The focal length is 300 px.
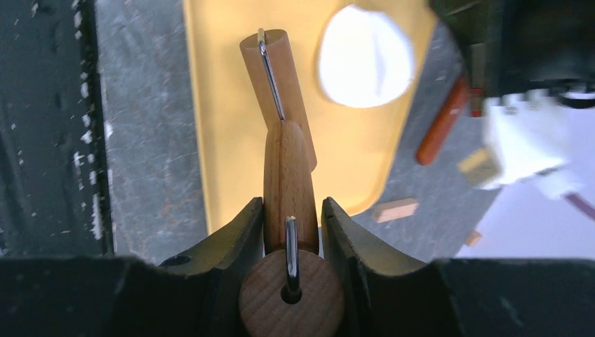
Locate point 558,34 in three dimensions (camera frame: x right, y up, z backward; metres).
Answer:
(0.141, 0.073, -0.163)

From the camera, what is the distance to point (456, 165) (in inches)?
18.78

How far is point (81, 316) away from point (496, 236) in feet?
2.633

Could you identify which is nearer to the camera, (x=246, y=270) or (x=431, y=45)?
(x=246, y=270)

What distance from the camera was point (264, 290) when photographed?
8.7 cm

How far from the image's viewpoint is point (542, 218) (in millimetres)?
596

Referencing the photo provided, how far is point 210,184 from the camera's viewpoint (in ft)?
0.905

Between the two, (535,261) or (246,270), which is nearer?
(535,261)

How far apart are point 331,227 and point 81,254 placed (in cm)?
24.4

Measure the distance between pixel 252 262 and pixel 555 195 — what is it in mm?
232

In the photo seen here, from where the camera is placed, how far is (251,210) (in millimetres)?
121

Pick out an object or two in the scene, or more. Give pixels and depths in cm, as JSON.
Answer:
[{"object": "flat round white dumpling wrapper", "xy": [365, 57], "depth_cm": 27.2}, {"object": "yellow board", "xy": [224, 84], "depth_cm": 23.1}, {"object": "wooden roller", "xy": [280, 106], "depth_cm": 17.7}]

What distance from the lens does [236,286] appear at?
84 millimetres

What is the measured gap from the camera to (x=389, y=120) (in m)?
0.340

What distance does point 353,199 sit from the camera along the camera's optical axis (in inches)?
15.41

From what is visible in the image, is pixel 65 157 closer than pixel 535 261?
No

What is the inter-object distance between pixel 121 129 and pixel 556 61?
27.7 centimetres

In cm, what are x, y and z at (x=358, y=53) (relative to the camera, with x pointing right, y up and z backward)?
(5.5, 10.3, -26.6)
